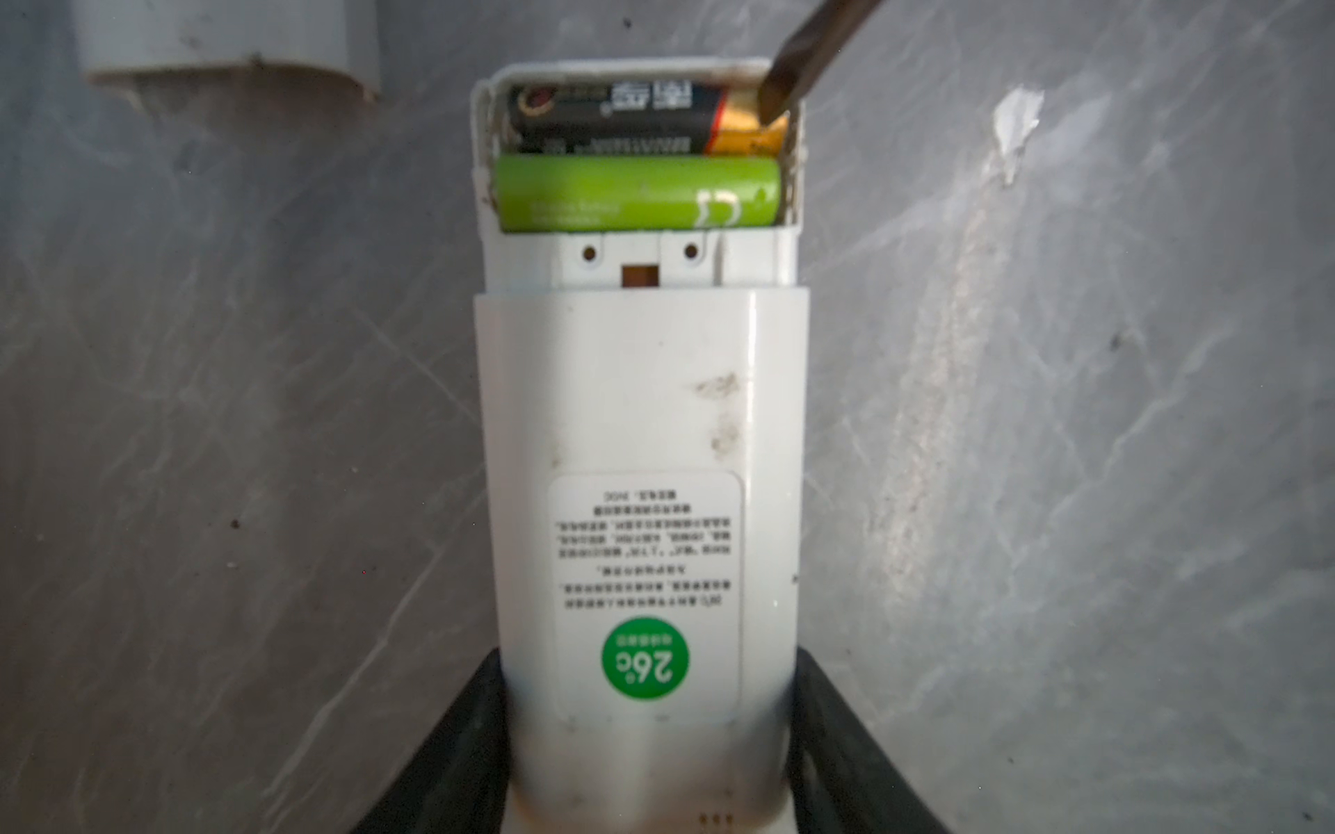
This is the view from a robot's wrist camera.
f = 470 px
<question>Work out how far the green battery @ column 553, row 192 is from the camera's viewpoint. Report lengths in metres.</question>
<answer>Approx. 0.070 metres</answer>
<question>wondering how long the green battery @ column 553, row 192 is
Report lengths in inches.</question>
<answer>Approx. 1.7 inches</answer>
